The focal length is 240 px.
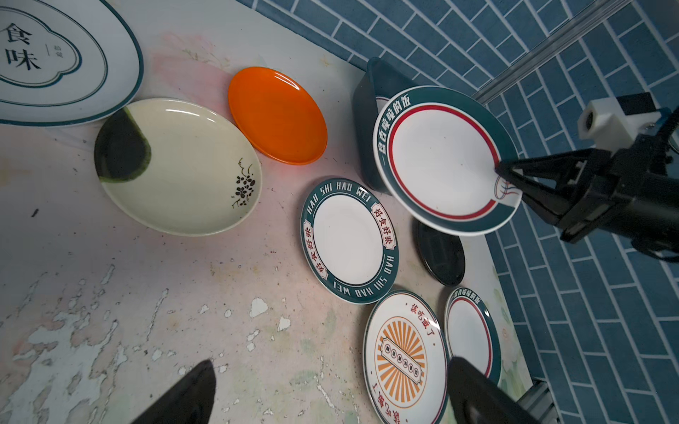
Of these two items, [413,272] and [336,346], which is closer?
[336,346]

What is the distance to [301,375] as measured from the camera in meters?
0.27

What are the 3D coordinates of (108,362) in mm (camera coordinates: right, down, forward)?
(-180, 98, 191)

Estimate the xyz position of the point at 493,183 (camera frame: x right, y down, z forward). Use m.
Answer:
(0.182, -0.050, 0.266)

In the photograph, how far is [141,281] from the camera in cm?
21.9

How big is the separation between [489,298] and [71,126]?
0.75 meters

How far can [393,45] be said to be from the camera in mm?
534

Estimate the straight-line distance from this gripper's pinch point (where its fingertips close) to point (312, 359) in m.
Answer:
0.21

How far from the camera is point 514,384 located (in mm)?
517

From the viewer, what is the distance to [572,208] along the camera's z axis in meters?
0.22

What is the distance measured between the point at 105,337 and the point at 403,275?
38.7 cm

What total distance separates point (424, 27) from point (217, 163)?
51.8 centimetres

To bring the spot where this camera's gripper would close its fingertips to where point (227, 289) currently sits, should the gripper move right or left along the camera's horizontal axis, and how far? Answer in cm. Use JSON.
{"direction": "left", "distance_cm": 11.0}

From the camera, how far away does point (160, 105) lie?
0.848 feet

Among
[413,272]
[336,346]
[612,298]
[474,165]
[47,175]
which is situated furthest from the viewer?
[612,298]

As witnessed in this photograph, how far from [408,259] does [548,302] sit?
443 millimetres

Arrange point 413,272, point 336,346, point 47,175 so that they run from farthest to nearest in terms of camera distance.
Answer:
point 413,272
point 336,346
point 47,175

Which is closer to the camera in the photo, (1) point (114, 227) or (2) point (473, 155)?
(1) point (114, 227)

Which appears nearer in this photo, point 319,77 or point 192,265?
point 192,265

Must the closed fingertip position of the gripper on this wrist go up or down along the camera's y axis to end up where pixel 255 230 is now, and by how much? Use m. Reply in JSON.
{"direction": "up", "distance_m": 0.052}

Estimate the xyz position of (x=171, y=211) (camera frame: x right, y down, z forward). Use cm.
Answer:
(-16.6, -2.0, 24.7)

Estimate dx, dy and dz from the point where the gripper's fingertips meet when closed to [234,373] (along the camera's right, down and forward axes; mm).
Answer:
(-95, 81, 143)

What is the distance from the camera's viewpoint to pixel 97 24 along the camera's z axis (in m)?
0.26

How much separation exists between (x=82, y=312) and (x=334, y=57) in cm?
54.4

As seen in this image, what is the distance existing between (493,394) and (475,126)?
296mm

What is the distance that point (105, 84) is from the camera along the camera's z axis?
24.8cm

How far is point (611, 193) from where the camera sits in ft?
0.64
